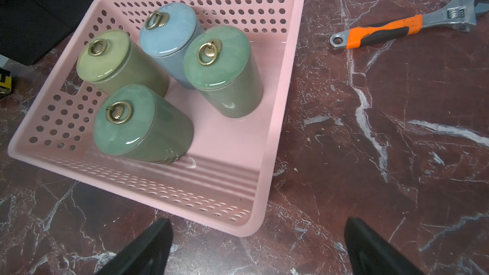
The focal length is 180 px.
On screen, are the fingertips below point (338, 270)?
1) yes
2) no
2
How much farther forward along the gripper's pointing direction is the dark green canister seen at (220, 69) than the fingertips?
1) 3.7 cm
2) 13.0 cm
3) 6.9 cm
2
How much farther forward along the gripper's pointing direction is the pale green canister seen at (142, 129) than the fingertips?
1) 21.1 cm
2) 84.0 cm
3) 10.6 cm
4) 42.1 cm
3
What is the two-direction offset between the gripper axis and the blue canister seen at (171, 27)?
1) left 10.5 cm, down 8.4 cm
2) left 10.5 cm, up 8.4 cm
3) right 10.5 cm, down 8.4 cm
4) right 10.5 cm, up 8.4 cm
2
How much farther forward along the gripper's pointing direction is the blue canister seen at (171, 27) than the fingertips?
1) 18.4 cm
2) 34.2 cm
1
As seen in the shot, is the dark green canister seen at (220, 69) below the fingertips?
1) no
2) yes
1
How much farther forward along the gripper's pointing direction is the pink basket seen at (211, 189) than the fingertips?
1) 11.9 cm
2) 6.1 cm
1
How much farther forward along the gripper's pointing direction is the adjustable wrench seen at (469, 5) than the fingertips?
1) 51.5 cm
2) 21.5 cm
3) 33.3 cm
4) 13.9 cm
2
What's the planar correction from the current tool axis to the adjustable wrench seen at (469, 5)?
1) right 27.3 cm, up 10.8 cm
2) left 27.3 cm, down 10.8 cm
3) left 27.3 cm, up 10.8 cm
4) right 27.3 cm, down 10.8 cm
1
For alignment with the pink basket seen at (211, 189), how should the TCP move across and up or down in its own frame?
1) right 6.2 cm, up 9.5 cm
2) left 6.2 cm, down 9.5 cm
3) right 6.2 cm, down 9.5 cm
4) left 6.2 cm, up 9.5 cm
2
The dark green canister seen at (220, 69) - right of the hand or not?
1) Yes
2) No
2
